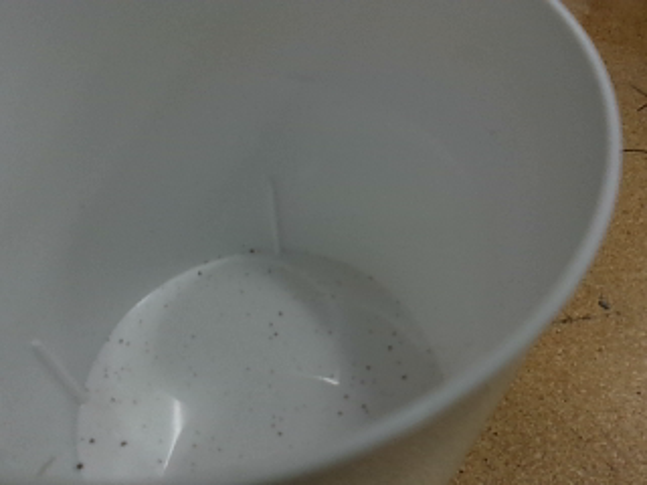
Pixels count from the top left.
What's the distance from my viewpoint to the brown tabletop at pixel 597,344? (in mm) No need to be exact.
288 mm.
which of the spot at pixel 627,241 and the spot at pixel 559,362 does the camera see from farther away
The spot at pixel 627,241.
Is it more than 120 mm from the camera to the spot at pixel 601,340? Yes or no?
Yes.
